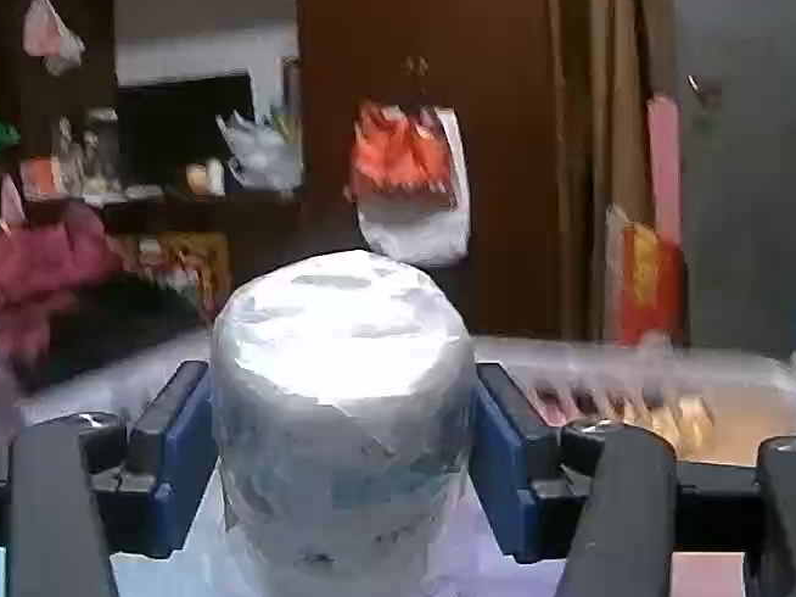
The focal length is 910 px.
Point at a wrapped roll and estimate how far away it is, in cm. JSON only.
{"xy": [338, 451], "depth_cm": 12.6}
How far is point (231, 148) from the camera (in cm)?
301.6
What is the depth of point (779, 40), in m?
2.466
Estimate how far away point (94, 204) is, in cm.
318.0
